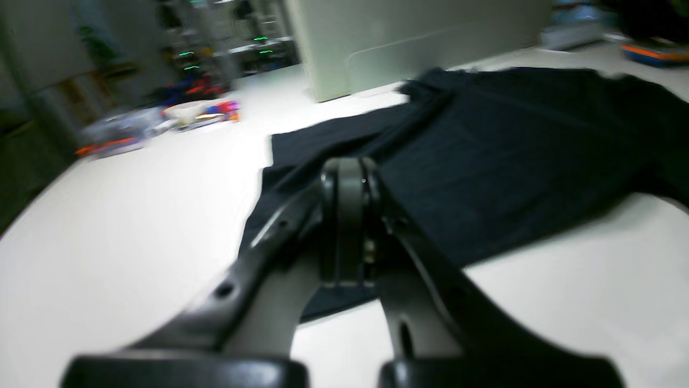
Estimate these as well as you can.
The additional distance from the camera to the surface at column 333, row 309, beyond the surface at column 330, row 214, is 0.160 metres.
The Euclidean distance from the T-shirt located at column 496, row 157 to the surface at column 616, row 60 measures 0.570 metres.
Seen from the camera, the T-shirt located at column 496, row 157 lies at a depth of 0.387 metres.
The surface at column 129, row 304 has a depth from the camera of 0.309 metres.
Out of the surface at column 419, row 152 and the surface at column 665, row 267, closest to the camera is the surface at column 665, row 267.
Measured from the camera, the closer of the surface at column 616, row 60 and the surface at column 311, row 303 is the surface at column 311, row 303.
